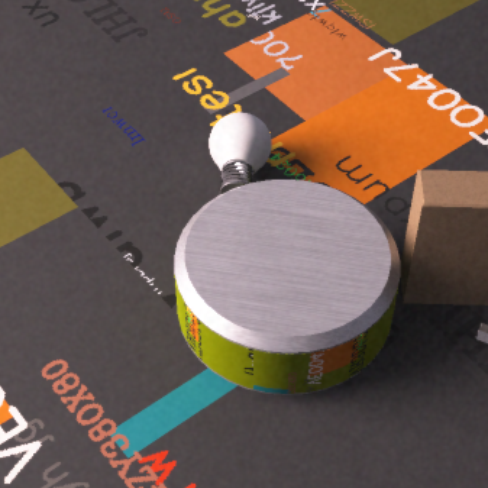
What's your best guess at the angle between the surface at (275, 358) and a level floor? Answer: roughly 88 degrees
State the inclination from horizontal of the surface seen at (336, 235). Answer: roughly 0 degrees
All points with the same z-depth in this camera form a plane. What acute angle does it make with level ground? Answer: roughly 41 degrees
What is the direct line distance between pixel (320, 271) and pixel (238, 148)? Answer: roughly 85 millimetres
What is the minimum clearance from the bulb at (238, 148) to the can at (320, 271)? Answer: roughly 10 millimetres
